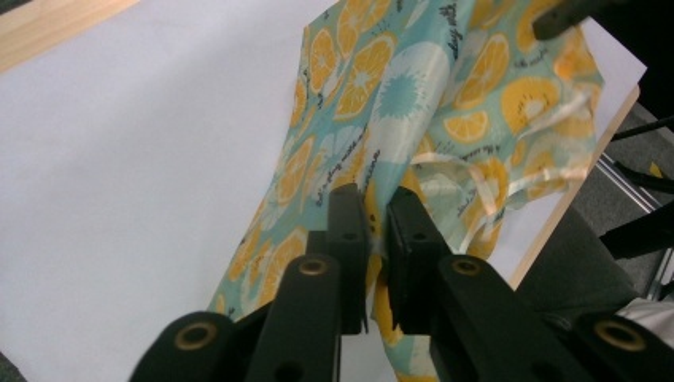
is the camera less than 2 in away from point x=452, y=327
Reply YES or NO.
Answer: NO
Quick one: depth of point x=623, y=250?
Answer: About 20.5 in from the camera.
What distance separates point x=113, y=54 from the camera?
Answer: Close to 13.7 in.
